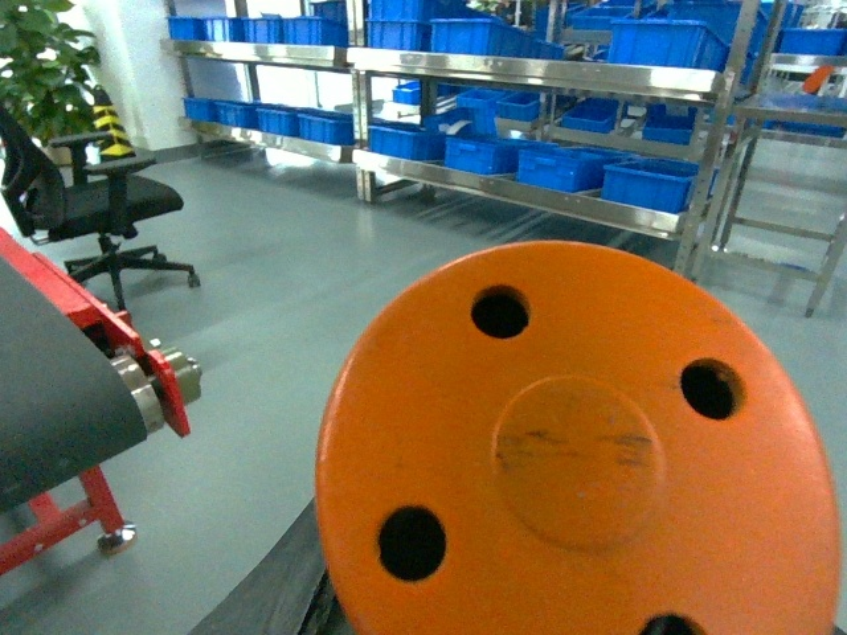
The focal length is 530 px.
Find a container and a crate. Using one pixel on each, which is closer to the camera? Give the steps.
Container: at (401, 36), depth: about 268.9 cm
Crate: at (657, 191), depth: about 226.7 cm
Comparison: 226.7 < 268.9
Closer to the camera: crate
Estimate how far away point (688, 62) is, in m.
1.981
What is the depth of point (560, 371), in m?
0.080
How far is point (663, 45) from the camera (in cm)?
201.1
